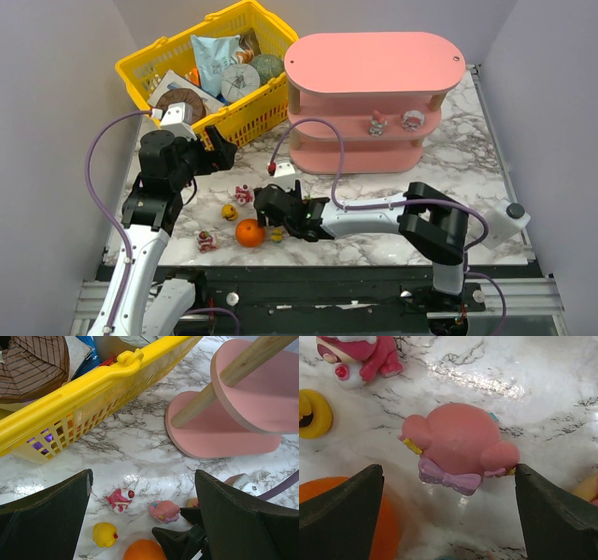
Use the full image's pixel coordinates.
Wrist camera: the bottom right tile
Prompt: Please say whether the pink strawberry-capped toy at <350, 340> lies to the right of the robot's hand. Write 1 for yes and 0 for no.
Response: 0

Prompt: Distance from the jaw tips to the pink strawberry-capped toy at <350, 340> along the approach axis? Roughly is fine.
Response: I'd say 5 centimetres.

